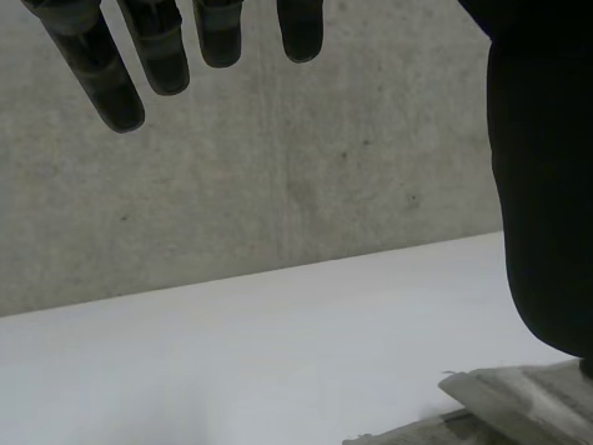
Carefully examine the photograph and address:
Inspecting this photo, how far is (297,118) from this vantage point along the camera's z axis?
0.689 m

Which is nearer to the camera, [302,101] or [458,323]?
[458,323]

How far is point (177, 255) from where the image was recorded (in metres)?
0.666

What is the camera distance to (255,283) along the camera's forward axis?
66.3cm

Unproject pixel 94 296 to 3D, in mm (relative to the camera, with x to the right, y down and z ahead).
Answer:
(-261, 97, 640)

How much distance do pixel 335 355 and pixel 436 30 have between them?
53.5cm

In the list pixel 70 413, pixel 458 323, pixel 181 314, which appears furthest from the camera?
pixel 181 314

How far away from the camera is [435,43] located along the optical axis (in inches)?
28.98

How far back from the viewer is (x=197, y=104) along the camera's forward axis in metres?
0.645

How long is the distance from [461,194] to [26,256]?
0.633m

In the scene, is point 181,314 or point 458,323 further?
point 181,314

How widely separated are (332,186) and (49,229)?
1.238 feet

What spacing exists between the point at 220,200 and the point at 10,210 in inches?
9.84

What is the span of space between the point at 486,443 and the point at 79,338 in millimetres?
423

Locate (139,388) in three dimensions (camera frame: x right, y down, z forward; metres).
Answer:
(-0.131, 0.139, 0.409)

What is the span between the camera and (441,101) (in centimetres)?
75.5

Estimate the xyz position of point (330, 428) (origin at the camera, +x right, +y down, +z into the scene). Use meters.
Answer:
(0.023, 0.141, 0.329)

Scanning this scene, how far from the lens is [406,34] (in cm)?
71.9

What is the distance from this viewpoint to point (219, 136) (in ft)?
2.164

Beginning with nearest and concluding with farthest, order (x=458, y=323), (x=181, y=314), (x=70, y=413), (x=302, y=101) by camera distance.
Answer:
(x=70, y=413) → (x=458, y=323) → (x=181, y=314) → (x=302, y=101)

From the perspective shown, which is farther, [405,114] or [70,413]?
[405,114]

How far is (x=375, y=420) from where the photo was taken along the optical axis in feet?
1.087

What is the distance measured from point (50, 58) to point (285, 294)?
1.278ft
